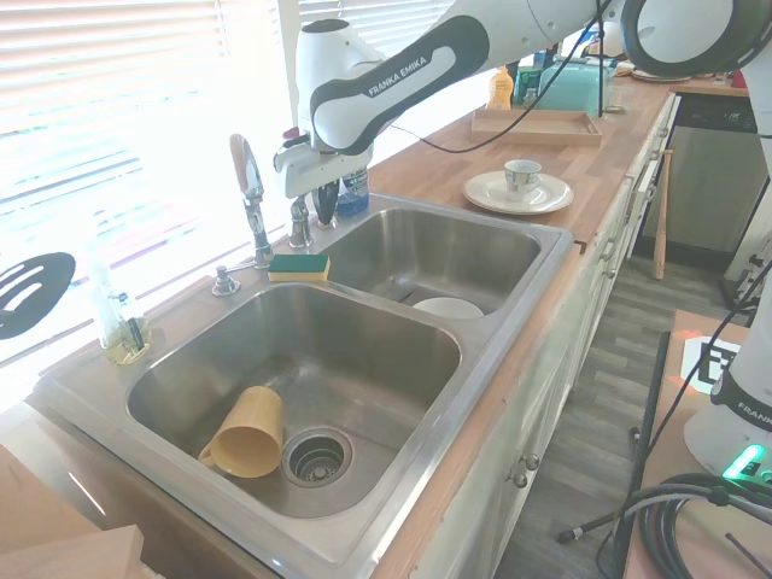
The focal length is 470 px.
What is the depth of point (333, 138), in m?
0.629
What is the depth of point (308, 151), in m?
0.763
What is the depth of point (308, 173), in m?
0.787
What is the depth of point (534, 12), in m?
0.506
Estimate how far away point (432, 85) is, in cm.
55.6
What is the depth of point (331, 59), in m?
0.668
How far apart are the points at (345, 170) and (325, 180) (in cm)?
4.7
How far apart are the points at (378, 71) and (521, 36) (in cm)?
16.7
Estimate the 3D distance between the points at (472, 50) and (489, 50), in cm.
2.0
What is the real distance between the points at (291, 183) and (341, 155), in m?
0.111
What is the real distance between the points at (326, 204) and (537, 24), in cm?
47.0
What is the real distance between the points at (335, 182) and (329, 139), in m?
0.225
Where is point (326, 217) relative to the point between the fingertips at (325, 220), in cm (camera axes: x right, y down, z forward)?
0.5, -0.2, -1.9
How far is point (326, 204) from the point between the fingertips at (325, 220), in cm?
4.7
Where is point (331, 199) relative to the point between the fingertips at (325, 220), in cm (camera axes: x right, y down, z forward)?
1.6, -3.2, -3.8
